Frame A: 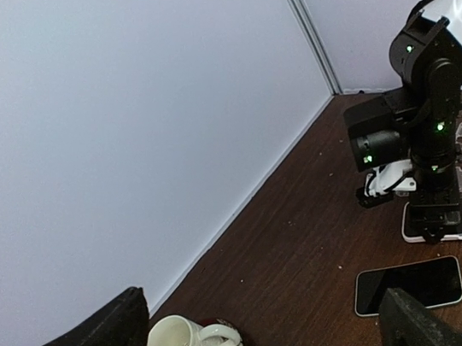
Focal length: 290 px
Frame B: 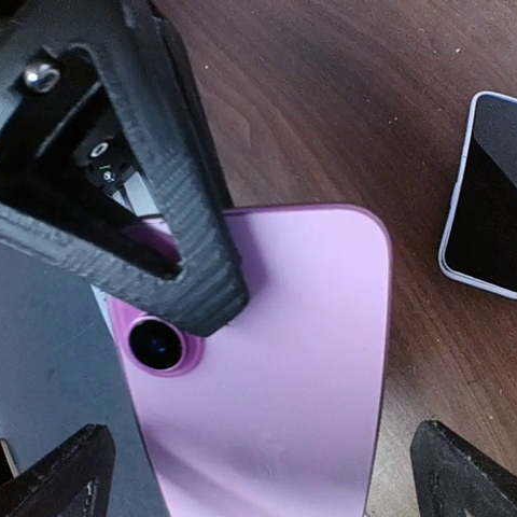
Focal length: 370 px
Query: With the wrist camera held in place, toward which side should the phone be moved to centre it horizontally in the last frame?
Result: Left.
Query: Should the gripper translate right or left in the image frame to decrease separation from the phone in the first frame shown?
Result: Right.
